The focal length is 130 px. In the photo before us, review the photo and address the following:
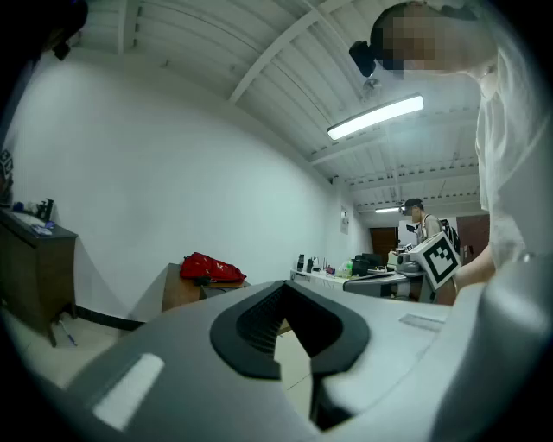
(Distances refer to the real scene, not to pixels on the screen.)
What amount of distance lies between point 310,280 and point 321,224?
3.838 feet

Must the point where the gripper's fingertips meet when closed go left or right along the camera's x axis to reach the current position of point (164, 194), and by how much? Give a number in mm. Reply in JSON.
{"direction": "left", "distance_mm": 989}

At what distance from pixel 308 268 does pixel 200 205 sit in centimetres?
160.4

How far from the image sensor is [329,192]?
9.509 feet

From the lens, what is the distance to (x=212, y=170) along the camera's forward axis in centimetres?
120.2

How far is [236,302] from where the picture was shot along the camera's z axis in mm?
73

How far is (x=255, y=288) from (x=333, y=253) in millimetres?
2770

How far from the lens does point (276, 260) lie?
171.1 cm

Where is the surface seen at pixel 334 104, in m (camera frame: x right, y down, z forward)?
(0.766, -1.568, 1.335)

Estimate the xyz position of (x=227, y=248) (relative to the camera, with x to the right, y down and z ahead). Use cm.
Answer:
(-52.0, 28.7, 128.1)

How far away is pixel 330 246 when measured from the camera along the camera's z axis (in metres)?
2.59

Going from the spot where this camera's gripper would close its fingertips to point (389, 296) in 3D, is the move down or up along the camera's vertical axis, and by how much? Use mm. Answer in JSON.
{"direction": "down", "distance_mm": 69}

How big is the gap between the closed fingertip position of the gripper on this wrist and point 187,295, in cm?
70.0

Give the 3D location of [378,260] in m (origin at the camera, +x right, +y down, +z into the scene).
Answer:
(2.879, 1.142, 3.103)

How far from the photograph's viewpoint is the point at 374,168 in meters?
2.39

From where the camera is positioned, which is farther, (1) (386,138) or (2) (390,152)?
(2) (390,152)

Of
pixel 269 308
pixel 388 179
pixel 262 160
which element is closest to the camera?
pixel 269 308

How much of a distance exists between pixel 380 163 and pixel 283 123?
6.925ft

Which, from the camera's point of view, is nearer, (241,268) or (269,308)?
(269,308)

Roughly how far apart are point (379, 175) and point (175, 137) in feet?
12.37

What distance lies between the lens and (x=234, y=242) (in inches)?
52.57

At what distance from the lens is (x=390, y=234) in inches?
182.42

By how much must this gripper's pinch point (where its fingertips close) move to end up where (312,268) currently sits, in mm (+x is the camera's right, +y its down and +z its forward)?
(492, 644, 1698)

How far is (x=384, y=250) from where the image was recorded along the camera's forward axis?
15.518 ft

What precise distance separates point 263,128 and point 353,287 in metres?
2.11

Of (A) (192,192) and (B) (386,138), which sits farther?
(B) (386,138)

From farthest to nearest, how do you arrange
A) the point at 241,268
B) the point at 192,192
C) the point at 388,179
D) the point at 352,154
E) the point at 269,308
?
the point at 388,179 > the point at 352,154 > the point at 241,268 > the point at 192,192 > the point at 269,308
